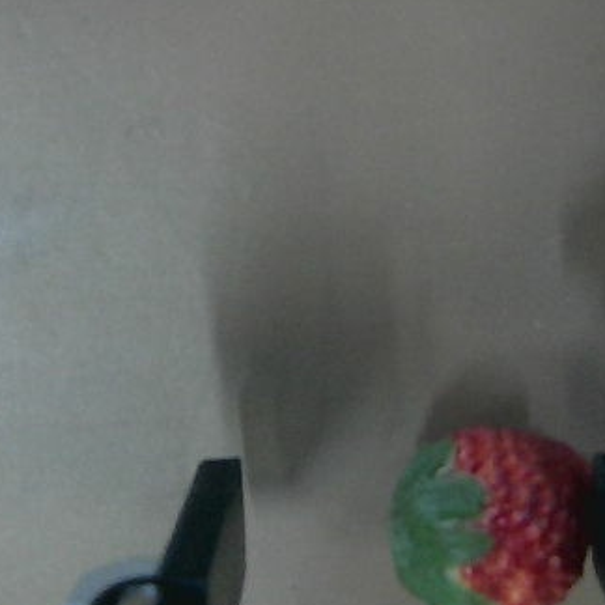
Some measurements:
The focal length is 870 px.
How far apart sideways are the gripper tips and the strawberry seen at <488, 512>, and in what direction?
9 mm right.
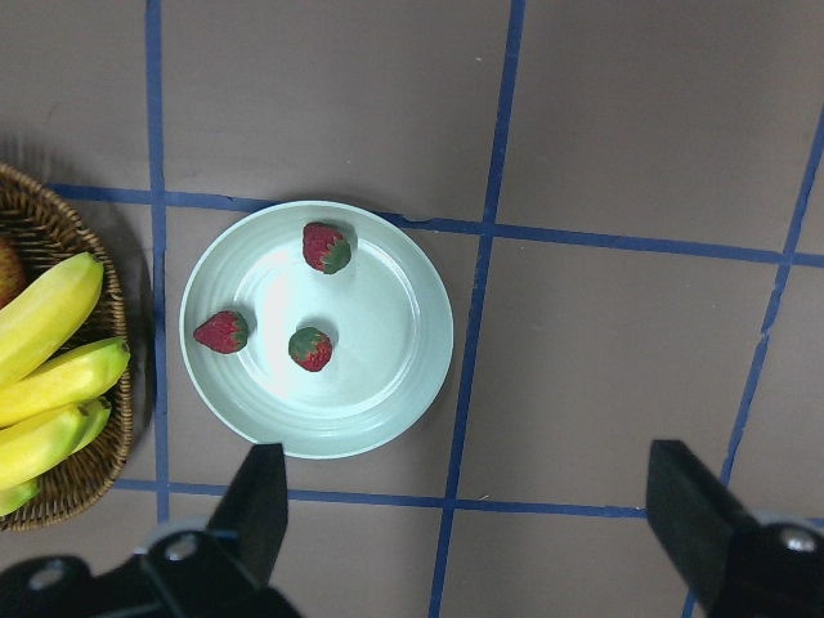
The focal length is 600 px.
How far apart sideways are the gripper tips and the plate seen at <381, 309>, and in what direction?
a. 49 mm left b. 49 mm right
a
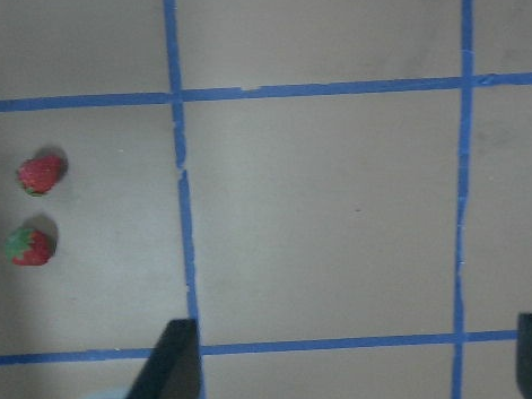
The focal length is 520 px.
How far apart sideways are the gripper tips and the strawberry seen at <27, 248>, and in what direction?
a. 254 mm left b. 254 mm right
a
